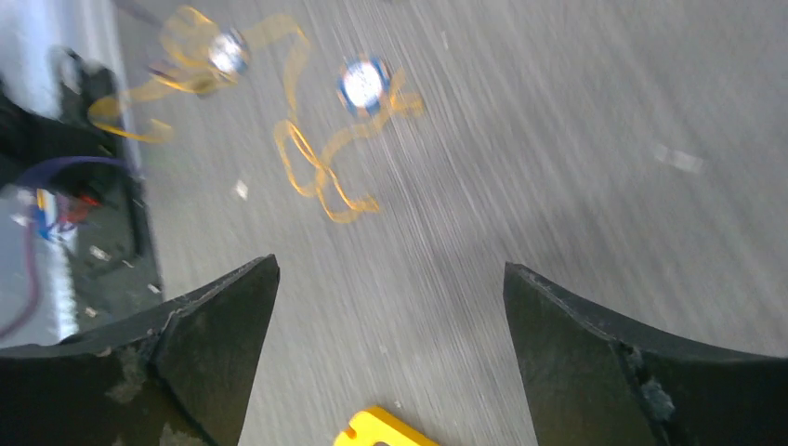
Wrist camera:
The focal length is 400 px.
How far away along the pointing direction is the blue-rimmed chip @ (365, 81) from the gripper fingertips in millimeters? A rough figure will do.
181 mm
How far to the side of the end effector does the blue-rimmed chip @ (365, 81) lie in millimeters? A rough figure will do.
20 mm left
